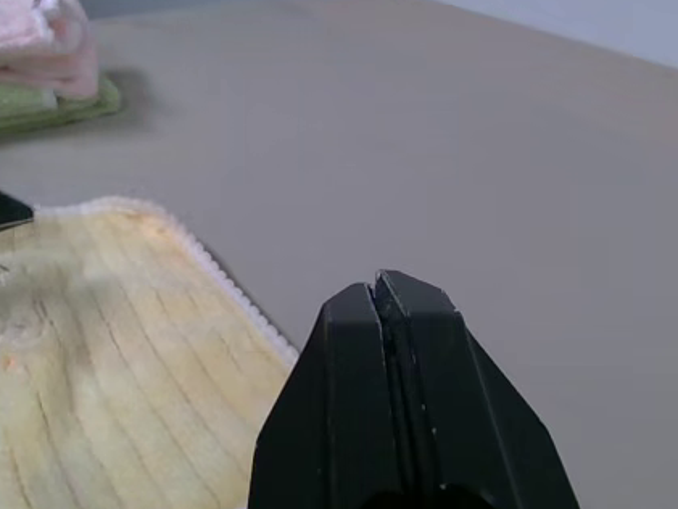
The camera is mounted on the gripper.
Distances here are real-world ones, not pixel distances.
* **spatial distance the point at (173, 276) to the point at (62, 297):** 50 mm
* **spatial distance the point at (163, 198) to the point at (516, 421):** 326 mm
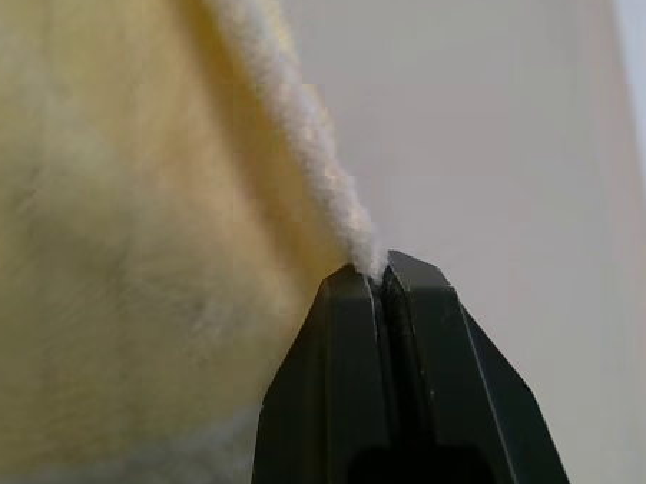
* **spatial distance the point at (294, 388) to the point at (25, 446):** 39 mm
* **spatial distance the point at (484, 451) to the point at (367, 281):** 31 mm
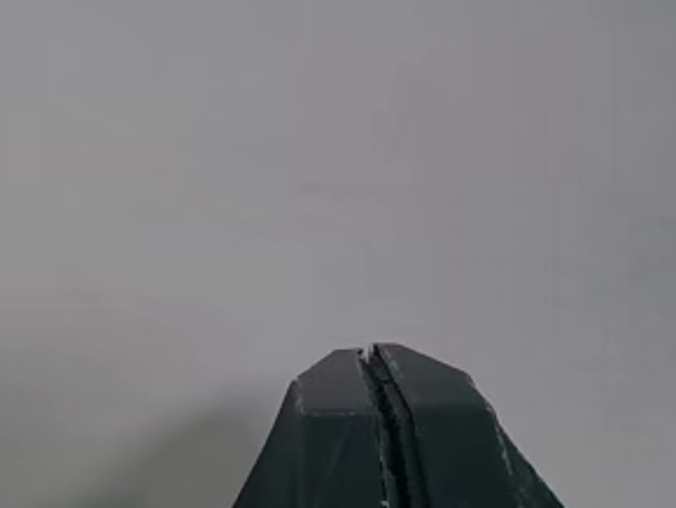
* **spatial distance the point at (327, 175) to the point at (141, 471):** 75 mm
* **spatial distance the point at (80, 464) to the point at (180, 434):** 13 mm
